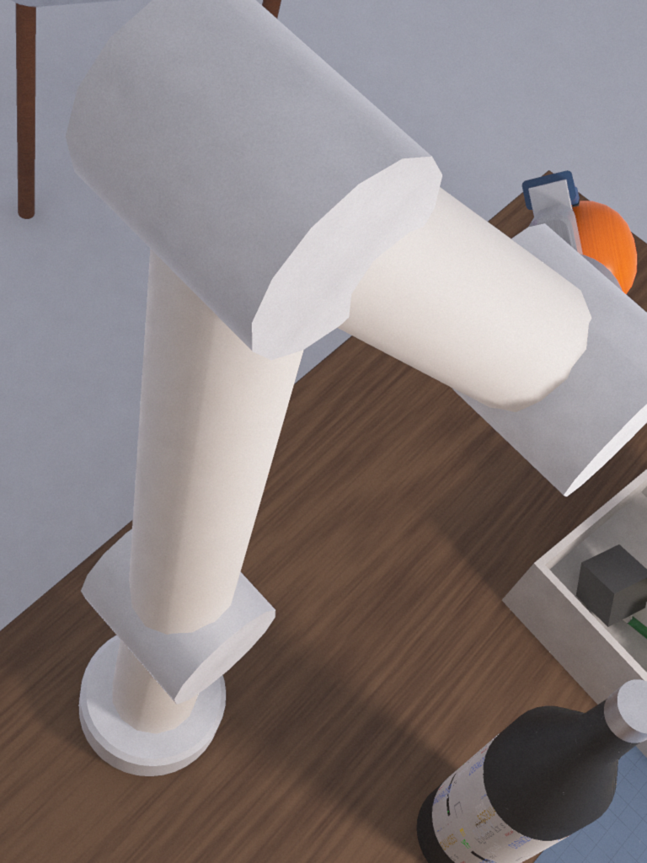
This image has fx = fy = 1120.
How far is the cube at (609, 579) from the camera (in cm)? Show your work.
Real size ≈ 5.9 cm
Endpoints: (597, 554), (628, 616)
Size in pixels = sqrt((628 - 597)^2 + (616 - 554)^2) = 69 px
Distance = focal length * real size / size in pixels = 1120 * 5.9 / 69 = 95.8 cm
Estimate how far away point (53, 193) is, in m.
1.943
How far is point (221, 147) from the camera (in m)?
0.318
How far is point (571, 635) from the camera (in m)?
0.914
